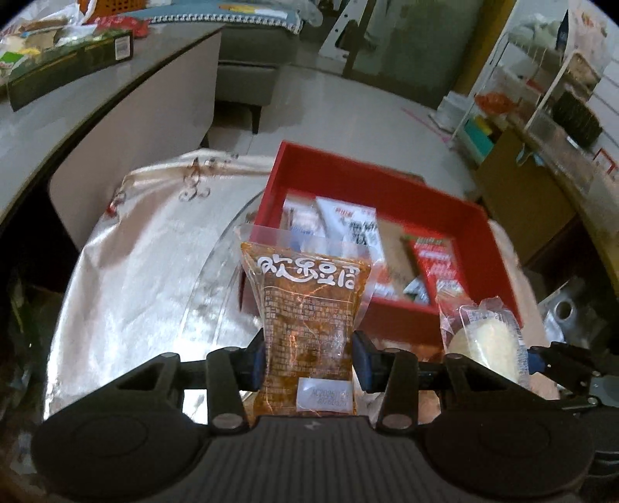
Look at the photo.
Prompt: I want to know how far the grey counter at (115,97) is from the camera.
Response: 20.9cm.

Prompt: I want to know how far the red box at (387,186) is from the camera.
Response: 33.5cm.

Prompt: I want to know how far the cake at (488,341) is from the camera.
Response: 15.0cm.

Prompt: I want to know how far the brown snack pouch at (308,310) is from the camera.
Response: 14.0cm.

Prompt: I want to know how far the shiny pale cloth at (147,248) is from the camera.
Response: 25.5cm.

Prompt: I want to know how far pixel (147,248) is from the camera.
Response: 25.5cm.

